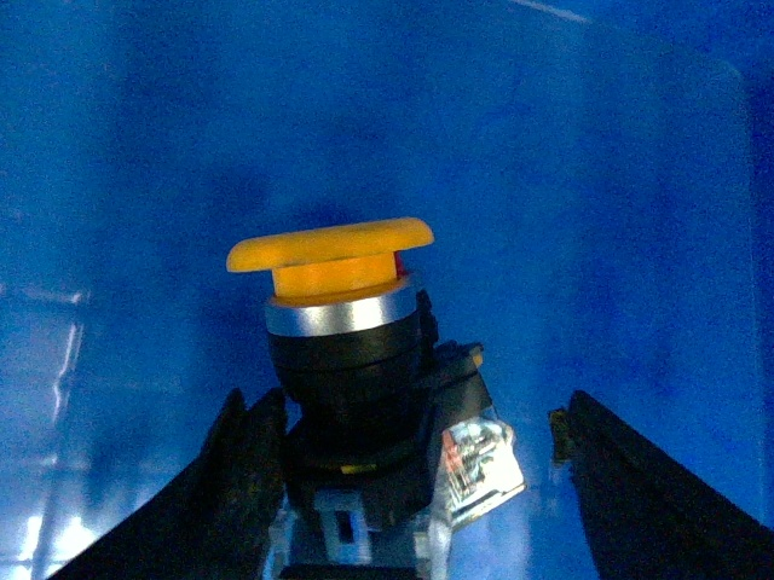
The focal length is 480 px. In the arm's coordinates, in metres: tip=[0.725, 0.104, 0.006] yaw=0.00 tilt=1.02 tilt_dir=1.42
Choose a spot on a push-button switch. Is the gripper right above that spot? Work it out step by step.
Push-button switch: at (345, 351)
Going straight down, the gripper lands at: (423, 404)
Offset right in the image ≈ -0.019 m
Offset up in the image ≈ 0.005 m
Image right, in the arm's axes = (cos(yaw), sin(yaw)) = (cos(0.00), sin(0.00)) = (1.000, 0.000)
Image up, in the arm's axes = (-sin(yaw), cos(yaw)) = (0.000, 1.000)
Move = offset right × image right + offset up × image up = -0.019 × (1.000, 0.000) + 0.005 × (0.000, 1.000) = (-0.019, 0.005) m
Target = tip + move = (0.725, 0.104) + (-0.019, 0.005) = (0.706, 0.109) m
Length of the move = √((-0.019)² + 0.005²) = 0.01965 m
Lined up (within 0.02 m)? 0.01965 < 0.02, so yes
